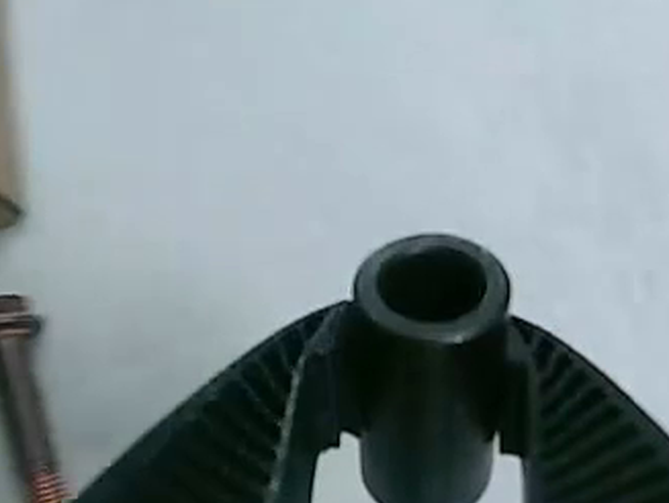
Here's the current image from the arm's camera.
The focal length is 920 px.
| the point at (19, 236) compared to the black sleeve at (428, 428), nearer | the black sleeve at (428, 428) |
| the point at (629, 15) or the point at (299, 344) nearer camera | the point at (299, 344) |
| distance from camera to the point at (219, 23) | 27.1 cm |
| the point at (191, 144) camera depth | 26.1 cm |
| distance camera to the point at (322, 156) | 25.3 cm |
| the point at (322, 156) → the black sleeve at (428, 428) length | 13.7 cm |
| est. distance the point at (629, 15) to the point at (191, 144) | 12.8 cm |
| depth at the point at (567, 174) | 23.9 cm |
